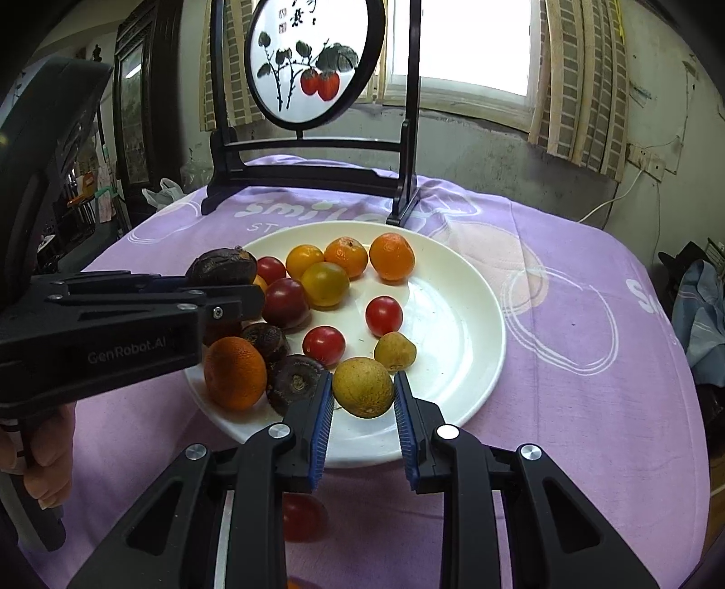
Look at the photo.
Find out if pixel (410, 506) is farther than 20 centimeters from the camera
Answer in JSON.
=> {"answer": false}
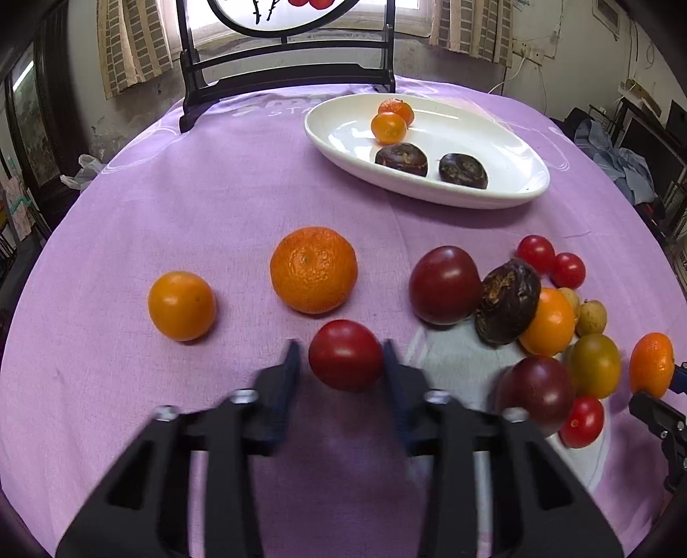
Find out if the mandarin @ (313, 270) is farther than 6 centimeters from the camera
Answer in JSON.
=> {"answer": true}
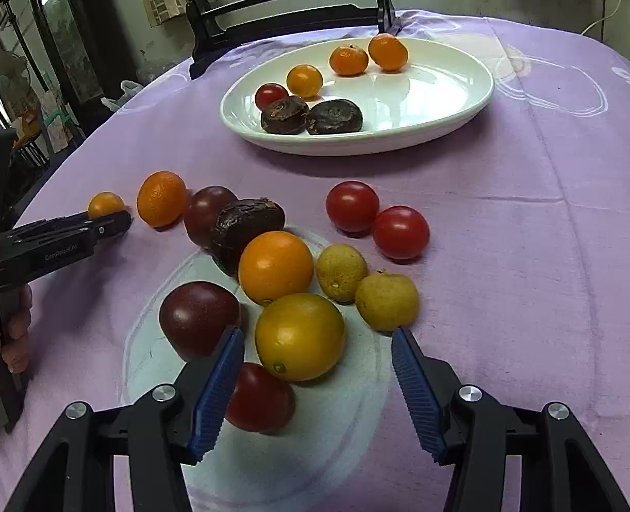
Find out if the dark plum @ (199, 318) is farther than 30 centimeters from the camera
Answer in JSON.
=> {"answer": false}
